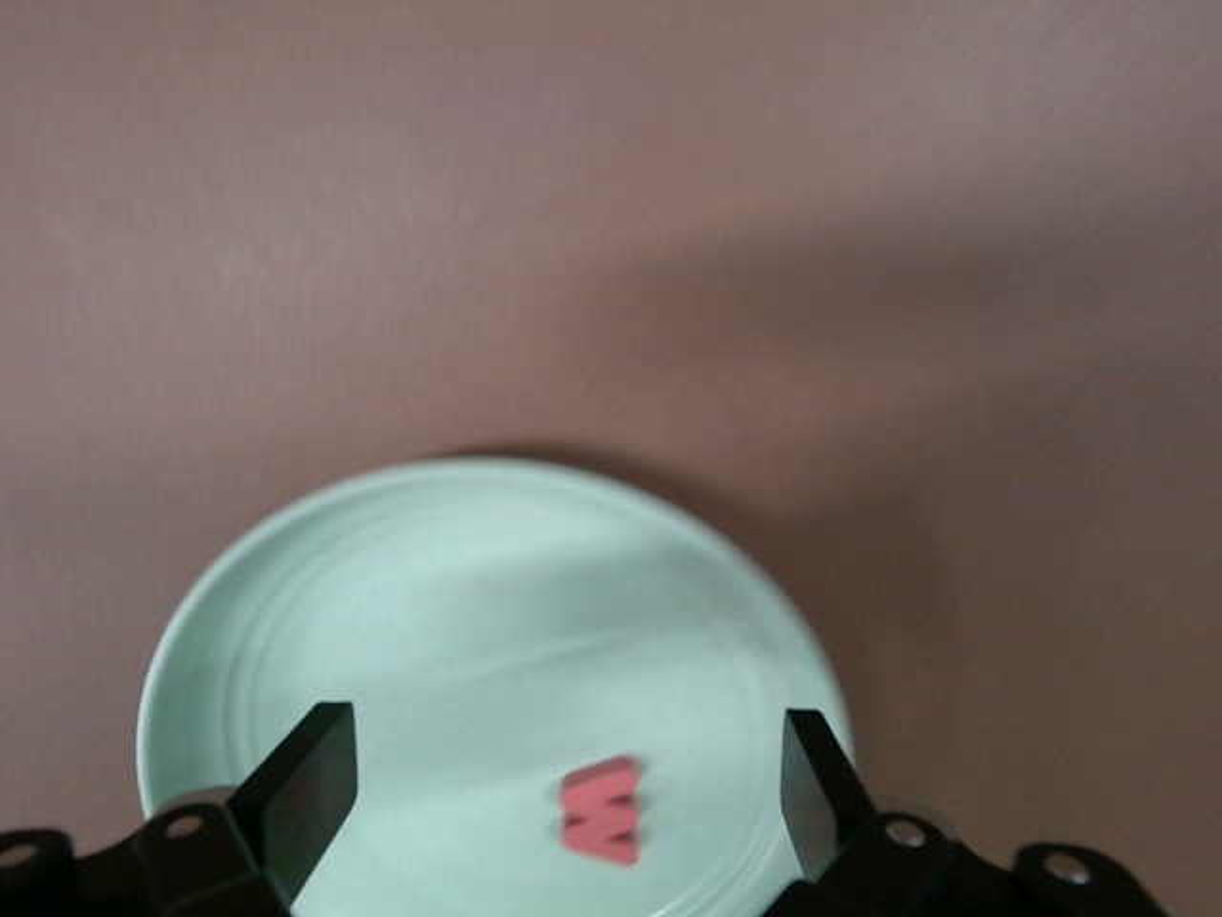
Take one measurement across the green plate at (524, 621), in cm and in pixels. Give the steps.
Real size ≈ 18.5 cm
Edge pixels: (146, 687), (837, 687)
Apparent size = 837 - 146 = 691 px
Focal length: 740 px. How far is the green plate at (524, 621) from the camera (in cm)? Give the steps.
Depth = focal length × real size / apparent size = 740 × 18.5 / 691 = 19.8 cm
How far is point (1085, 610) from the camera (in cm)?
21.9
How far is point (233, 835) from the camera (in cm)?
10.3
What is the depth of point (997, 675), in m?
0.22
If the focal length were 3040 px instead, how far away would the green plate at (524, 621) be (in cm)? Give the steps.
Depth = focal length × real size / apparent size = 3040 × 18.5 / 691 = 81.4 cm
